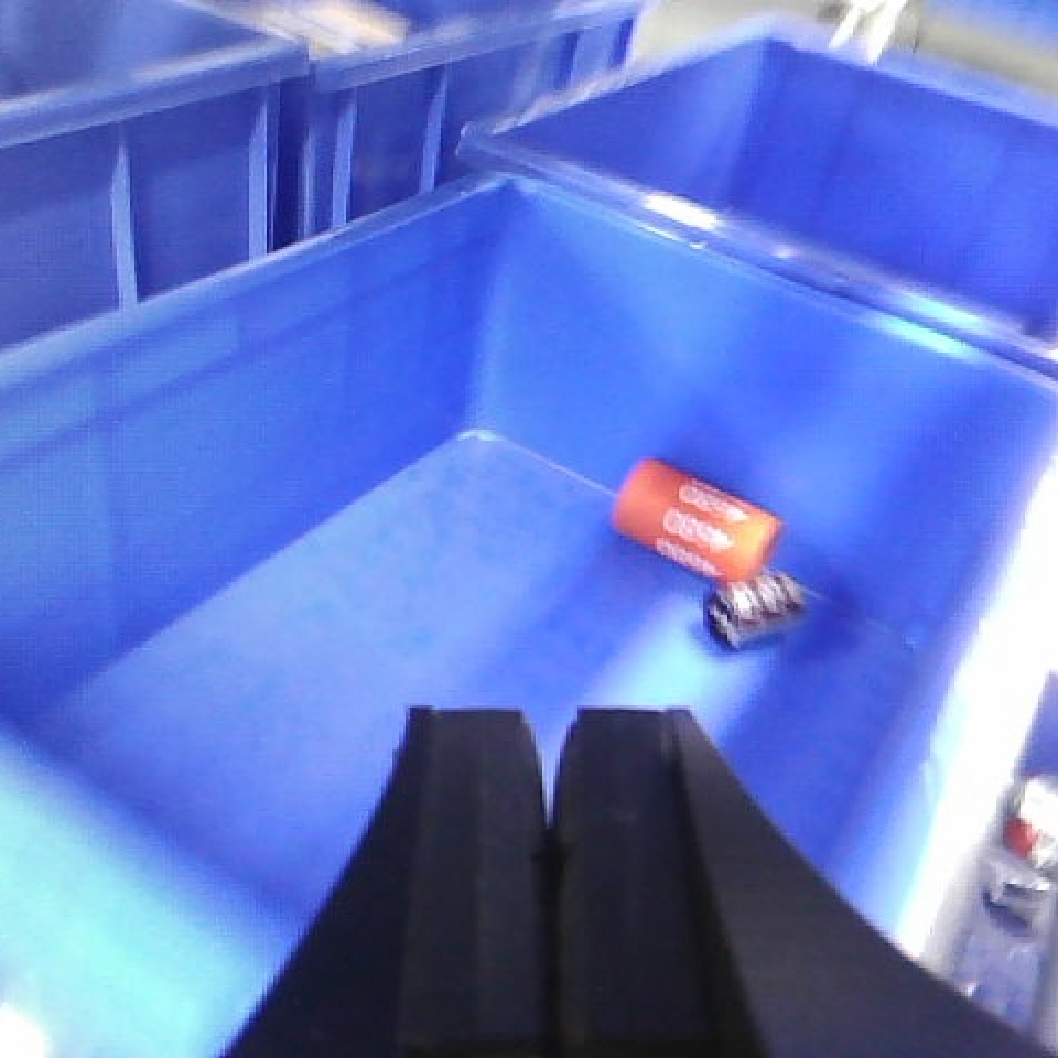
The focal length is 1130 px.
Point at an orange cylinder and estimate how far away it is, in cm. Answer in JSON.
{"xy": [693, 519], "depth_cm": 57.6}
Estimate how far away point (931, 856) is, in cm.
28.7
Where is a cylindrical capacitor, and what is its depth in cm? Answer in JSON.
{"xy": [757, 609], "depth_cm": 54.8}
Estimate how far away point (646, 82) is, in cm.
75.0
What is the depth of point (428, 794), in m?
0.099
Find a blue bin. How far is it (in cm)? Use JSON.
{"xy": [283, 552], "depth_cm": 54.5}
